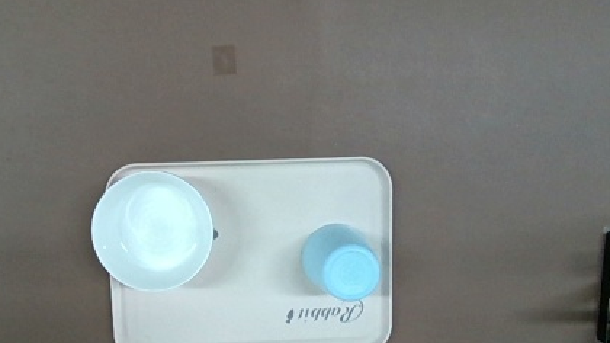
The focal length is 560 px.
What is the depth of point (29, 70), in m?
0.58
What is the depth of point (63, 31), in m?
0.58
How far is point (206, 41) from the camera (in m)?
0.58
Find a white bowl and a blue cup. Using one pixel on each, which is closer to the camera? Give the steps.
White bowl: pixel (153, 221), depth ~ 58.4 cm
Blue cup: pixel (340, 262), depth ~ 53.0 cm
Depths: 53.0 < 58.4
Closer to the camera: blue cup
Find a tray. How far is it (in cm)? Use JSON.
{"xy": [253, 305], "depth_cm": 62.0}
